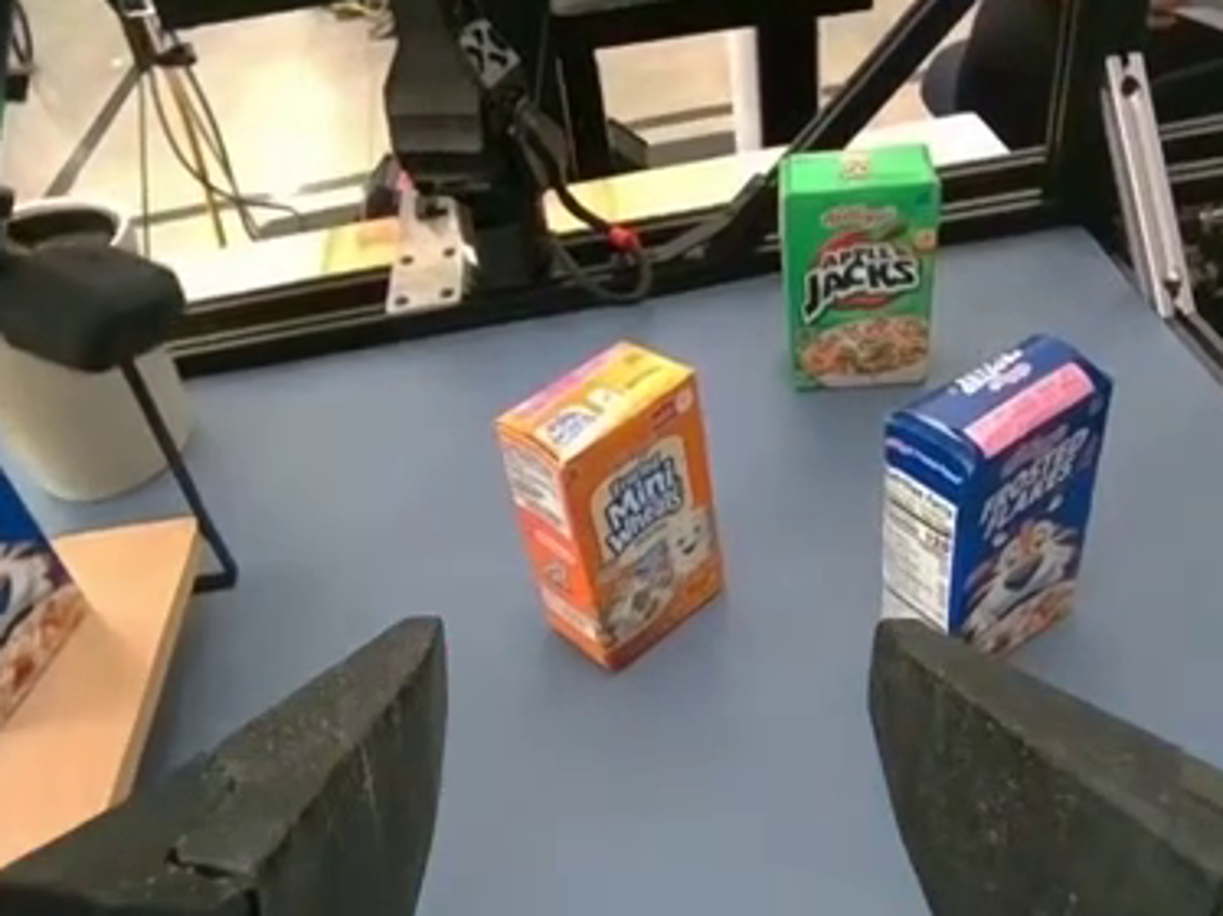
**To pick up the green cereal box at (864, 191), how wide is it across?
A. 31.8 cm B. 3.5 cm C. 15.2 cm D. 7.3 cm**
D

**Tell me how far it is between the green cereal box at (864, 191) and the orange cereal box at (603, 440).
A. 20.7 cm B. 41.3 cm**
A

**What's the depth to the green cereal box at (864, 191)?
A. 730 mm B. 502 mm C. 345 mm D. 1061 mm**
B

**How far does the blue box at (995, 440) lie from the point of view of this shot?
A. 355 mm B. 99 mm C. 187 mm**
A

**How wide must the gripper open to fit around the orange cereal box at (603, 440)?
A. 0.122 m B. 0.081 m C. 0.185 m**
B

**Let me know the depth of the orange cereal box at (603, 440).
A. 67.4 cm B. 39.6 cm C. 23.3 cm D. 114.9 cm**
B

